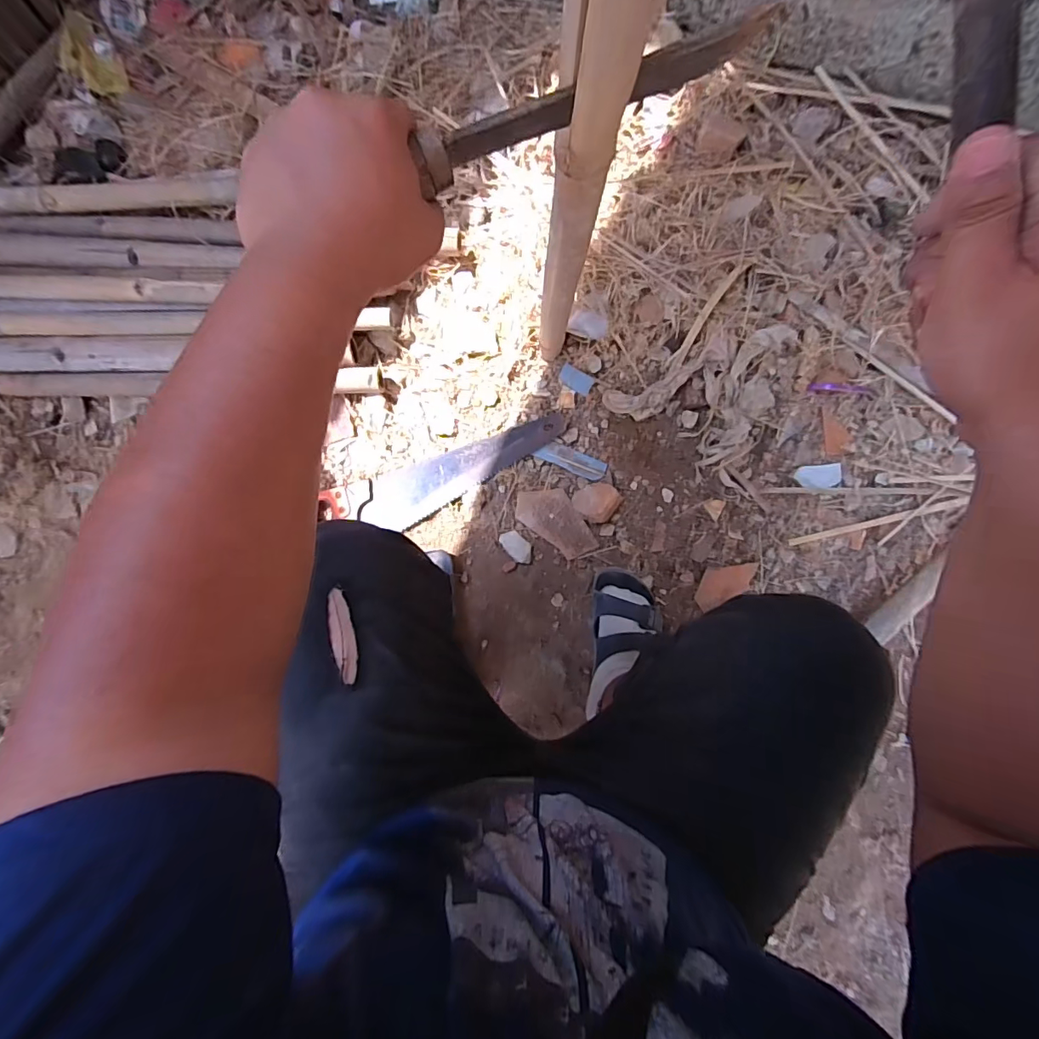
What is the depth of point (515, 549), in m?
0.832
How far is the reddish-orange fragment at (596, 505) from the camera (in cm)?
82.9
